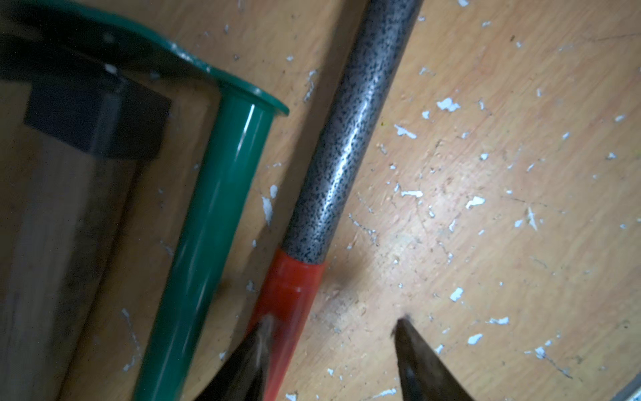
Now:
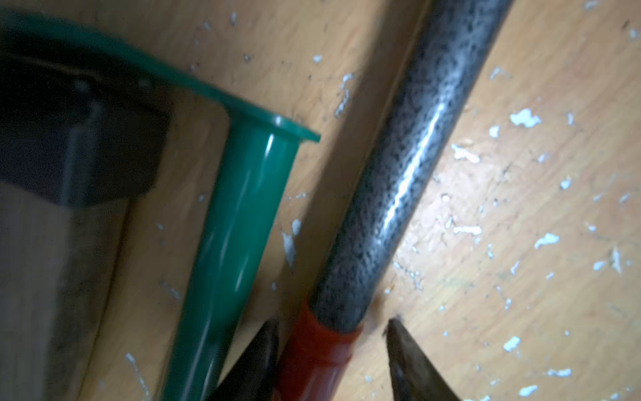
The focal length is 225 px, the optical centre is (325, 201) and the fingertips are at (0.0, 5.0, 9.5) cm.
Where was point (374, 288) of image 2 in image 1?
[332, 230]
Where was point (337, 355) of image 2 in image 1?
[302, 282]
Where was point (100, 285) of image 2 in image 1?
[105, 240]
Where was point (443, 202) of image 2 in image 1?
[390, 170]
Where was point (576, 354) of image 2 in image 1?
[511, 303]
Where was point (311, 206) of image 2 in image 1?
[286, 174]
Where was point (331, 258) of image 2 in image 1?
[297, 203]
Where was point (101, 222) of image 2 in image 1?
[115, 177]
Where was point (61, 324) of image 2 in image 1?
[74, 262]
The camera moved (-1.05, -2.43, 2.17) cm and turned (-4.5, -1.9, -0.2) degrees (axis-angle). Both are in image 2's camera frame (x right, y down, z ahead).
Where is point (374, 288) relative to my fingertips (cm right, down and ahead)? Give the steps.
Match in image 1: (332, 230)
Lens distortion: small
Without the rotation = (332, 230) rotated by (4.5, 1.9, 0.2) degrees = (339, 212)
Disparity in y = 212 - 288 = -76 px
Pixels from centre = 212 - 201 = 11 px
Depth = (focal length · move down - pixels from centre · move ahead) / disparity = (225 · (-2.43) - 11 · 2.17) / (-76) = (-546.75 - 23.87) / (-76) = -570.62 / (-76) = 7.5 cm
Right of the camera ≈ 1.6 cm
Down from the camera ≈ 2.7 cm
Offset = (right, down, depth) - fingertips = (1.6, 2.7, 7.5) - (0.0, 5.0, 9.5) = (1.6, -2.3, -2.0) cm
Is that point where the fingertips would close? no
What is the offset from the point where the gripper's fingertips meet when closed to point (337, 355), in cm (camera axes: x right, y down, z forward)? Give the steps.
Match in image 1: (302, 282)
Lens distortion: small
Without the rotation = (302, 282) rotated by (4.5, 1.9, 0.2) degrees = (310, 262)
Disparity in y = 262 - 355 = -93 px
Pixels from centre = 262 - 201 = 61 px
Depth = (focal length · move down - pixels from centre · move ahead) / disparity = (225 · (-2.43) - 61 · 2.17) / (-93) = (-546.75 - 132.37) / (-93) = -679.12 / (-93) = 7.3 cm
Right of the camera ≈ 0.4 cm
Down from the camera ≈ 4.7 cm
Offset = (right, down, depth) - fingertips = (0.4, 4.7, 7.3) - (0.0, 5.0, 9.5) = (0.4, -0.3, -2.2) cm
Is that point where the fingertips would close? maybe
